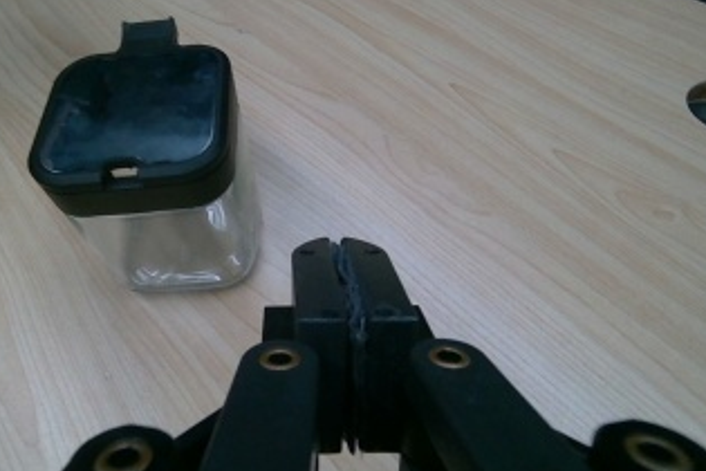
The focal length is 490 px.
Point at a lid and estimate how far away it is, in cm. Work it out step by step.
Location: (135, 137)
Opposite edges: (39, 126), (236, 108)
Size in the image = sqrt((236 - 39)^2 + (126 - 108)^2) = 198 px
Actual size ≈ 7.5 cm
Distance from the camera = focal length * actual size / size in the image = 490 * 7.5 / 198 = 18.6 cm
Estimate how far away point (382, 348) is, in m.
0.08
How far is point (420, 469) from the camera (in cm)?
7.0
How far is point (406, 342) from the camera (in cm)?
7.7
